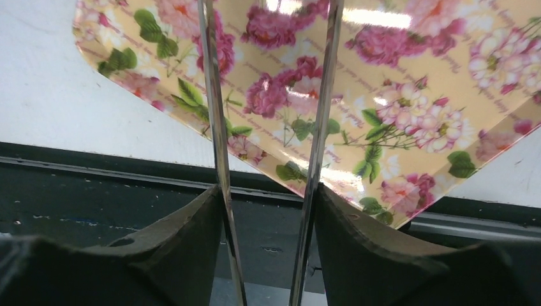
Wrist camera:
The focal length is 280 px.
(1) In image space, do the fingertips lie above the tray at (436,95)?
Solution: No.
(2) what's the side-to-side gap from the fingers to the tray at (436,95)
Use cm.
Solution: Should be 11.7 centimetres right.
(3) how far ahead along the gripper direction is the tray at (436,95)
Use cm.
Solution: Close to 7.2 centimetres.
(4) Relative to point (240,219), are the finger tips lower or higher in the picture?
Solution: In the picture, the finger tips appear higher than point (240,219).
